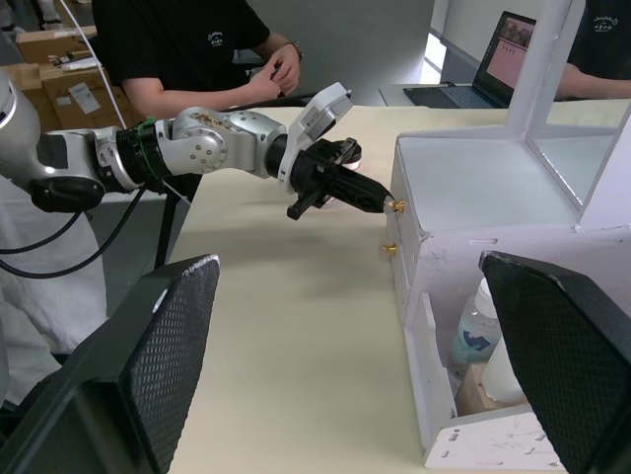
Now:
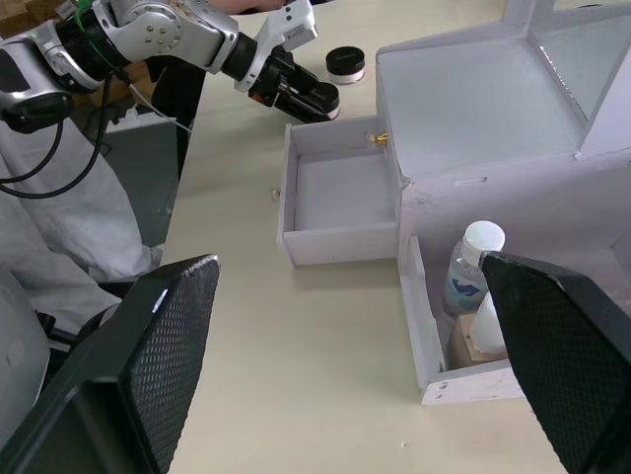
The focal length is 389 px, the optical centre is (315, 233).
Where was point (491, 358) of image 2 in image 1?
[505, 405]
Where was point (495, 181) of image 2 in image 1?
[502, 243]
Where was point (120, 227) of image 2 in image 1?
[87, 293]
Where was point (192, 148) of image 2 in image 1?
[199, 207]
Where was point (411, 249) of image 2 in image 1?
[420, 306]
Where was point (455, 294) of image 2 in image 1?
[464, 349]
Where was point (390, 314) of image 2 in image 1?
[393, 376]
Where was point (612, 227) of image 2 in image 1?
hidden
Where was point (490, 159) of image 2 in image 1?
[497, 223]
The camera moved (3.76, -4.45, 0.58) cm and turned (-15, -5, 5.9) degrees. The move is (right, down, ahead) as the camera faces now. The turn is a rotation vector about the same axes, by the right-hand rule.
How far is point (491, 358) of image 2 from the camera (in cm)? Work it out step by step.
In image 1: (505, 405)
Lens distortion: small
With the camera's turn undone = (505, 405) rotated by (15, 5, -5.9) degrees = (545, 278)
Shift in y = 278 - 358 = -80 px
Pixels from centre = 278 - 233 = 45 px
Depth = (focal length · move down - pixels from centre · move ahead) / shift = (389 · (-4.45) - 45 · 0.58) / (-80) = (-1731.05 - 26.1) / (-80) = -1757.15 / (-80) = 22.0 cm
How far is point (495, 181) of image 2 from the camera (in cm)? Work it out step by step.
In image 1: (502, 243)
Lens distortion: small
With the camera's turn undone = (502, 243) rotated by (15, 5, -5.9) degrees = (548, 114)
Shift in y = 114 - 181 = -67 px
Pixels from centre = 114 - 233 = -119 px
Depth = (focal length · move down - pixels from centre · move ahead) / shift = (389 · (-4.45) - (-119) · 0.58) / (-67) = (-1731.05 - (-69.02)) / (-67) = -1662.03 / (-67) = 24.8 cm
